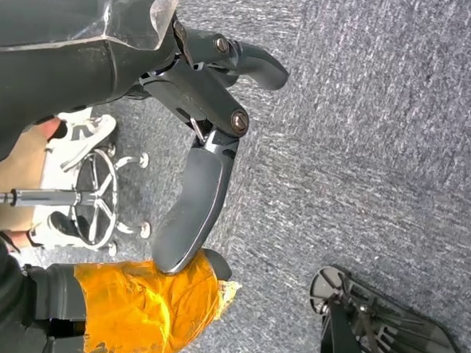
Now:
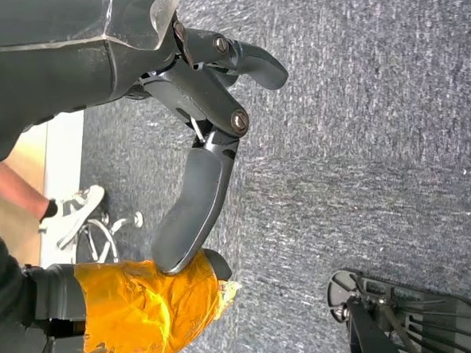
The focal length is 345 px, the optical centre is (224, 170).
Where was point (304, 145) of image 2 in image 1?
[328, 134]
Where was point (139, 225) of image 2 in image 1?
[143, 166]
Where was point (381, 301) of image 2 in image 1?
[362, 308]
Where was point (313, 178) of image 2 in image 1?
[328, 170]
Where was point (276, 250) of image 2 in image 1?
[273, 228]
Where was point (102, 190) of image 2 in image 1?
[114, 122]
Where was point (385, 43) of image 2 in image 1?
[446, 50]
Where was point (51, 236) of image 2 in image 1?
[56, 158]
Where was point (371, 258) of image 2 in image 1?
[364, 263]
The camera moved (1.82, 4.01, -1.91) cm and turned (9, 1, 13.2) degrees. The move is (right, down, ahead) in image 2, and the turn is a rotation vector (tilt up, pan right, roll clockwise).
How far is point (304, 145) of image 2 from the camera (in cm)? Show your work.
In image 1: (328, 134)
Lens distortion: small
Without the rotation = (328, 134) rotated by (-9, -1, -13.2) degrees = (316, 166)
Shift in y = 166 - 145 = 21 px
Pixels from centre = 166 - 170 = -4 px
Depth = (focal length * move down - pixels from centre * move ahead) / shift = (345 * 4.01 - (-4) * (-1.91)) / 21 = (1383.45 - 7.64) / 21 = 1375.81 / 21 = 65.5 cm
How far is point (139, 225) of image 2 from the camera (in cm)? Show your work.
In image 1: (143, 166)
Lens distortion: small
Without the rotation = (143, 166) rotated by (-9, -1, -13.2) degrees = (143, 240)
Shift in y = 240 - 225 = 15 px
Pixels from centre = 240 - 170 = 70 px
Depth = (focal length * move down - pixels from centre * move ahead) / shift = (345 * 4.01 - 70 * (-1.91)) / 15 = (1383.45 - (-133.7)) / 15 = 1517.15 / 15 = 101.1 cm
